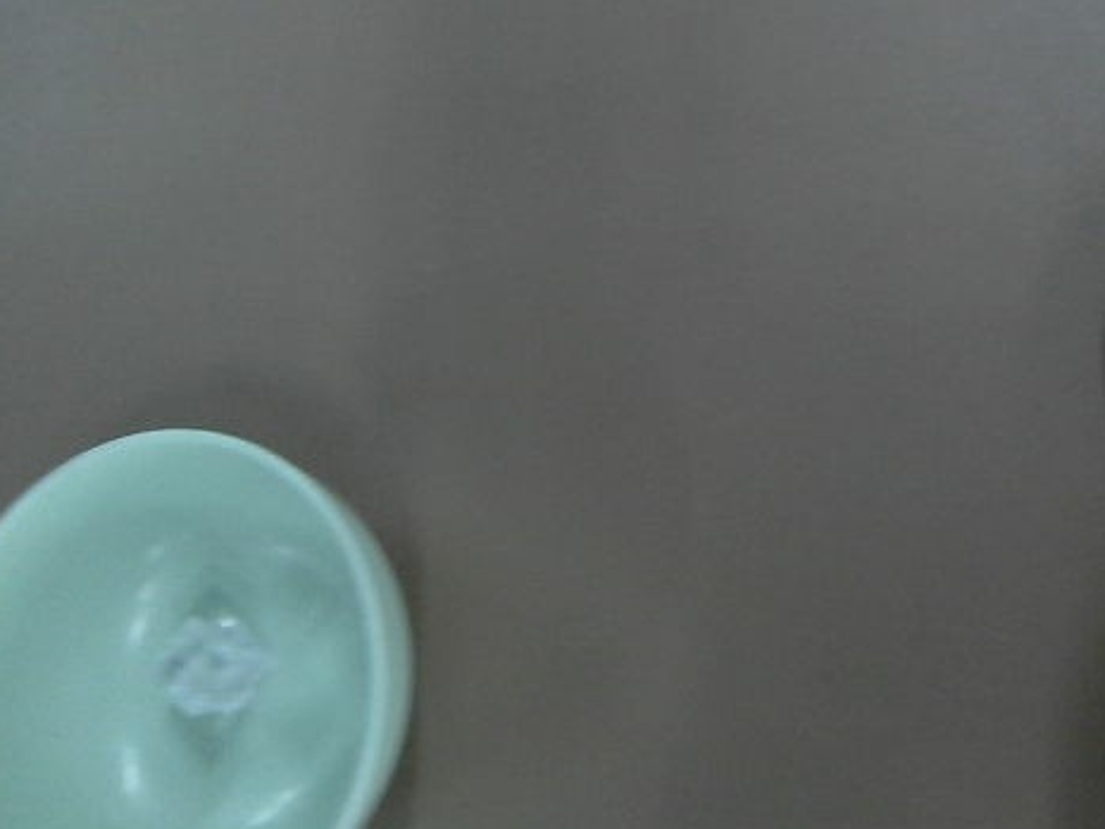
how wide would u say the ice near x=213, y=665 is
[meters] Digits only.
0.029
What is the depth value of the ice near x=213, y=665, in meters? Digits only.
0.325
